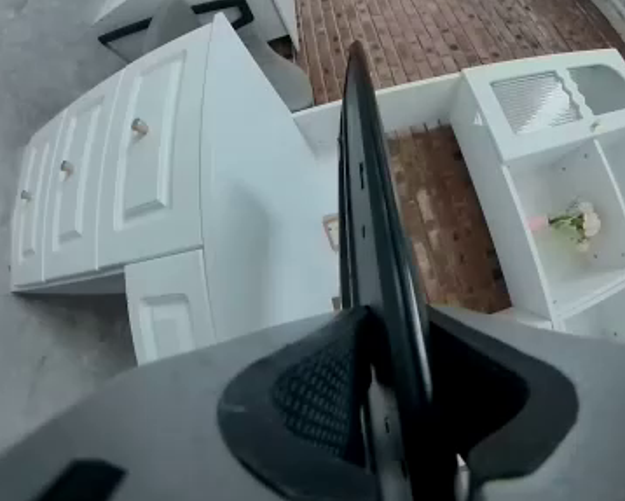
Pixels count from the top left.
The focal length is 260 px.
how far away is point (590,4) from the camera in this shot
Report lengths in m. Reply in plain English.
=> From the lens, point (590,4) is about 0.519 m away.
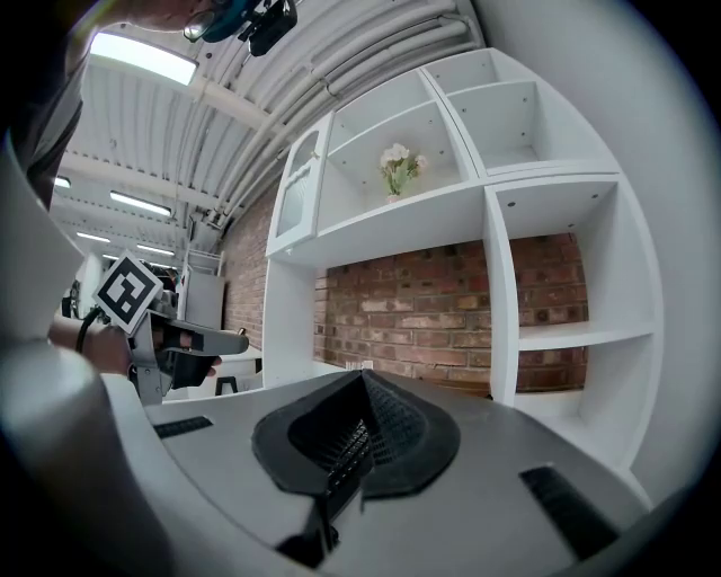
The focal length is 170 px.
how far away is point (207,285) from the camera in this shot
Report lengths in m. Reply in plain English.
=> From the lens, point (207,285) is about 1.885 m away.
